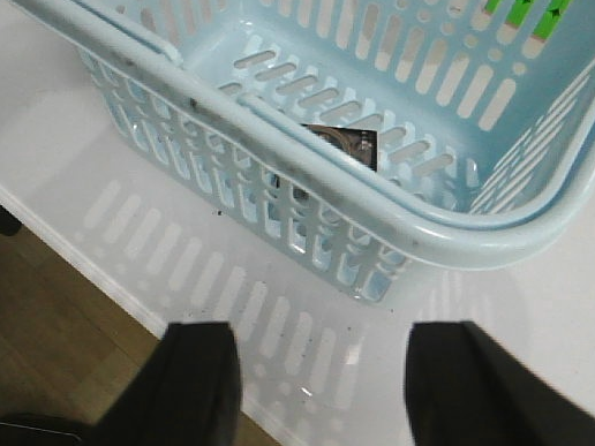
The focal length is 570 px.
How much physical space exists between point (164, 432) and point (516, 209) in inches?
7.08

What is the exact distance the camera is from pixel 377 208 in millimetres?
219

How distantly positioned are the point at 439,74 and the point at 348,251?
0.594 feet

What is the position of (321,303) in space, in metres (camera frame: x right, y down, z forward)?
(0.016, 0.056, 0.395)

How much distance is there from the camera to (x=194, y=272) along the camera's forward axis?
0.398 metres

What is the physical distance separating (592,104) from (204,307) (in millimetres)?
261

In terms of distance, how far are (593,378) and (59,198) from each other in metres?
0.393

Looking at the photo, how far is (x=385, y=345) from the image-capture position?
386mm

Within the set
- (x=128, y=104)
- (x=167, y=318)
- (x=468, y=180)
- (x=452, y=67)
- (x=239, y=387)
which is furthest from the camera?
(x=468, y=180)

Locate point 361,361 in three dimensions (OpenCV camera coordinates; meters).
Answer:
(0.043, 0.092, 0.380)

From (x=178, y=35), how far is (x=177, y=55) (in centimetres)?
21.1

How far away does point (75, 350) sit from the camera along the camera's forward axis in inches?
42.66

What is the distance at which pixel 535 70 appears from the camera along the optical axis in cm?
37.0

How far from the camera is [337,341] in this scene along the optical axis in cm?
38.4

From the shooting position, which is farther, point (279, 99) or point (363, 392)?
point (279, 99)

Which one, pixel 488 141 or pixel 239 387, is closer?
pixel 239 387

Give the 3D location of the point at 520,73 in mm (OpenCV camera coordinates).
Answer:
(150, -101, 380)

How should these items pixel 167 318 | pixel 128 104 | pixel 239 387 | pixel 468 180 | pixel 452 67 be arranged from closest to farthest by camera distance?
pixel 239 387 < pixel 128 104 < pixel 167 318 < pixel 452 67 < pixel 468 180

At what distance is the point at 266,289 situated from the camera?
39.6cm

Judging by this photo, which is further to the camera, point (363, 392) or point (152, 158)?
point (152, 158)

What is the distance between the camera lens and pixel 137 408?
3.48 inches

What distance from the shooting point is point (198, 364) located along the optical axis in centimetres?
9.9

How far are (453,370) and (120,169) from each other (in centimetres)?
37.5
